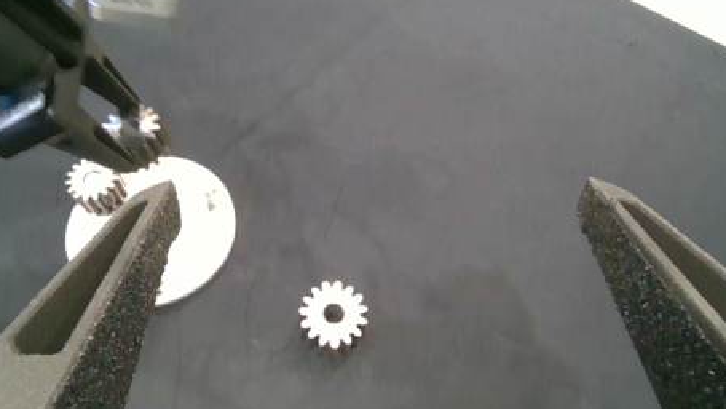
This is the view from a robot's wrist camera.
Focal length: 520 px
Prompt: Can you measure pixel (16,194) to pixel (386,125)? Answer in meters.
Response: 0.337

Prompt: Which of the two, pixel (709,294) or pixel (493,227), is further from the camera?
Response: pixel (493,227)

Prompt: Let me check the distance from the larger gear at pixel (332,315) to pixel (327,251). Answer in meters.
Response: 0.056

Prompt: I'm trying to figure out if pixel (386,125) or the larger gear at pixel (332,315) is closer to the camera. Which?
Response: larger gear at pixel (332,315)

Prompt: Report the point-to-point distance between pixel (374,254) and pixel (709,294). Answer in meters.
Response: 0.345

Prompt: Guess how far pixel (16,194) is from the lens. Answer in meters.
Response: 0.432

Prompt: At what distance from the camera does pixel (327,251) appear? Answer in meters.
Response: 0.431

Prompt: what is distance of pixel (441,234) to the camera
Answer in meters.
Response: 0.449

